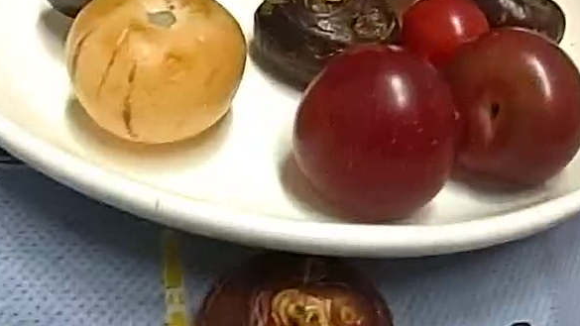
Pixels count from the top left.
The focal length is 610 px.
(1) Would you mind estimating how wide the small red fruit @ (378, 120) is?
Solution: 3.6 cm
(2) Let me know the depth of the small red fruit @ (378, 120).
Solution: 12.5 cm
